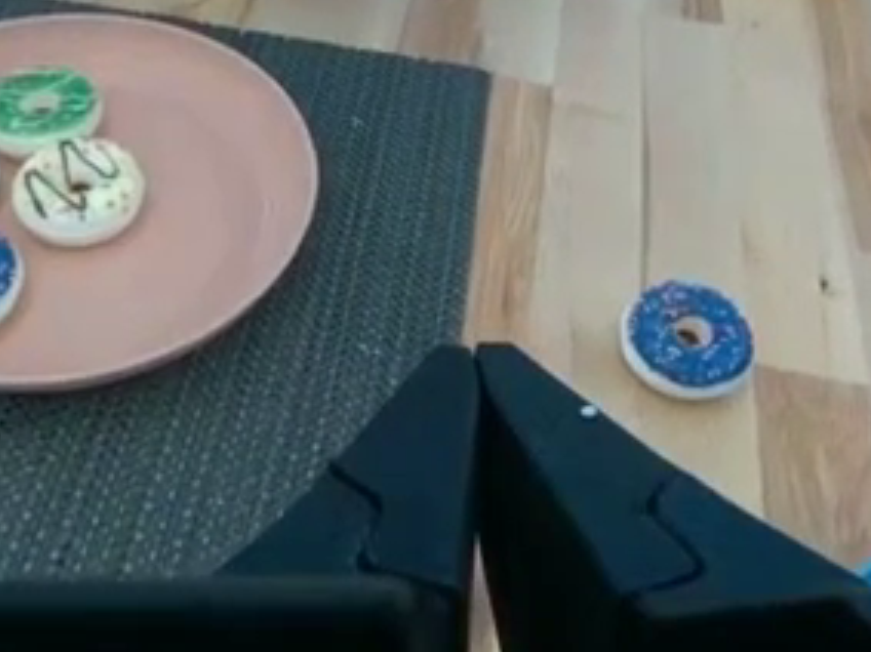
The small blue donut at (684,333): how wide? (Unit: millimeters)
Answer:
around 47 mm
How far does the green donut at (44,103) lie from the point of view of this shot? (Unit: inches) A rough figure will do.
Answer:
around 16 in
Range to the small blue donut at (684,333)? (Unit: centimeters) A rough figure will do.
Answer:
around 38 cm
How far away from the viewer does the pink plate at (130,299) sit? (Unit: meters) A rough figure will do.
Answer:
around 0.37 m
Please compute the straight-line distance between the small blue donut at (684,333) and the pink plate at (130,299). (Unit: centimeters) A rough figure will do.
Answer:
around 21 cm
